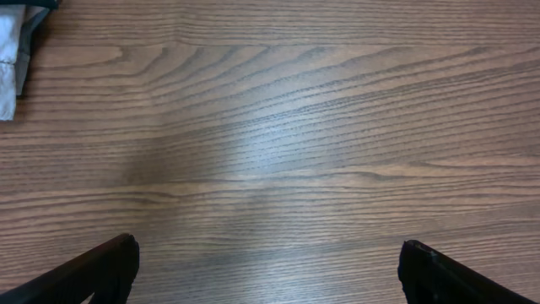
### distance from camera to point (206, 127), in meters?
0.251 m

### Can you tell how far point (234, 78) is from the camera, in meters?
0.255 m

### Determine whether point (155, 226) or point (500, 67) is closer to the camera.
point (155, 226)

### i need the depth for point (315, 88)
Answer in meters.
0.267 m

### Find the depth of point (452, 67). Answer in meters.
0.290 m

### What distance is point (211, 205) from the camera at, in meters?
0.251 m

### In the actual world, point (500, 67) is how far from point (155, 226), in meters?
0.394 m

